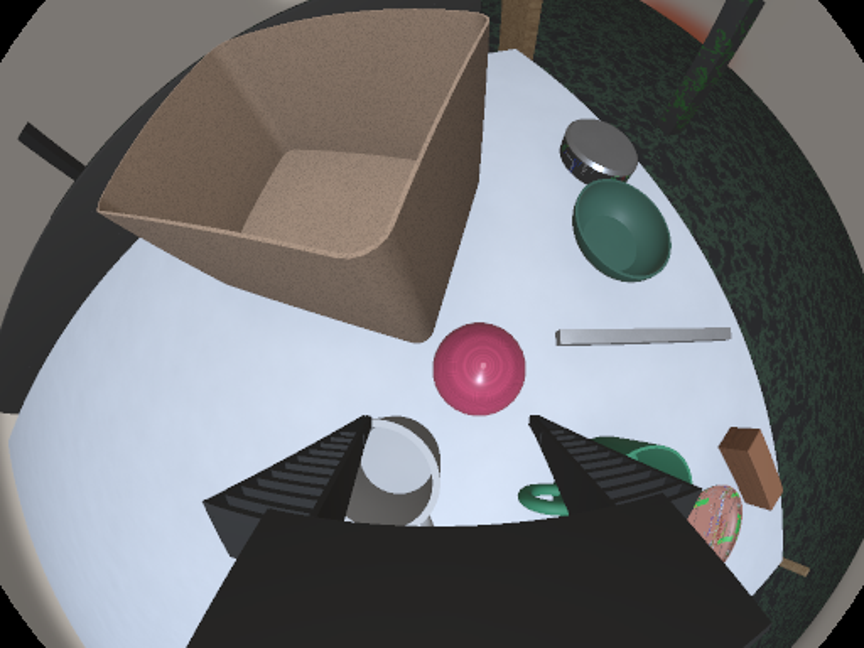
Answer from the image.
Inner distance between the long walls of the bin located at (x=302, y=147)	18.2 centimetres
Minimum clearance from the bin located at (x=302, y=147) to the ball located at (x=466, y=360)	1.5 centimetres
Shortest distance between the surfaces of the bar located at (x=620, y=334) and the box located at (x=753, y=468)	9.4 centimetres
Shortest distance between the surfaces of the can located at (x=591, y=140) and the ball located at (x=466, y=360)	19.0 centimetres
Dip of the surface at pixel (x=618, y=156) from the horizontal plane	0°
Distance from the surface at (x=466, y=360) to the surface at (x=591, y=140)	26.2 centimetres
